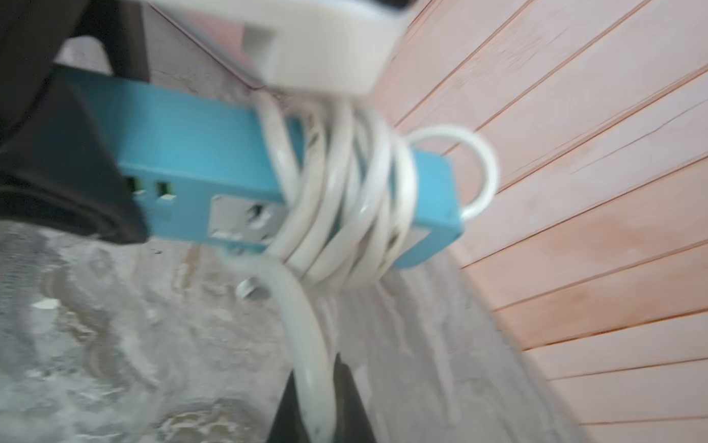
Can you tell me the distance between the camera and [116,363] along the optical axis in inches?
8.70

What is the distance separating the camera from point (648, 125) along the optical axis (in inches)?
13.99

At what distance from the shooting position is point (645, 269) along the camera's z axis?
1.352 ft

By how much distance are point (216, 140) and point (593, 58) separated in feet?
1.304

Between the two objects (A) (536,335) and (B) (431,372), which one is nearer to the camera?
(B) (431,372)

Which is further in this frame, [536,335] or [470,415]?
[536,335]

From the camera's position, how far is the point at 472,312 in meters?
0.453

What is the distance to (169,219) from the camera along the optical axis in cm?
10.4

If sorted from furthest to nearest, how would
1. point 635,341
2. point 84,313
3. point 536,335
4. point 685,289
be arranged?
point 536,335
point 635,341
point 685,289
point 84,313

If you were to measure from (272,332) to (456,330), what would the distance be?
231mm

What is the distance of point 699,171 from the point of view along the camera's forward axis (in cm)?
35.4

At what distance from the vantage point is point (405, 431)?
32.9cm

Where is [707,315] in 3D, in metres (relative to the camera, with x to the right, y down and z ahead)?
(0.365, 0.088, 0.401)

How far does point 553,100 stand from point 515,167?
0.266 ft

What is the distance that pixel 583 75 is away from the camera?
36.0 cm

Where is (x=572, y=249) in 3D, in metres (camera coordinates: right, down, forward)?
(0.260, 0.029, 0.442)

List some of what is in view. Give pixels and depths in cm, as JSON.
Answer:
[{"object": "power strip", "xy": [192, 155], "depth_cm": 9.1}]

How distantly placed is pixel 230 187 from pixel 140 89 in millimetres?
37
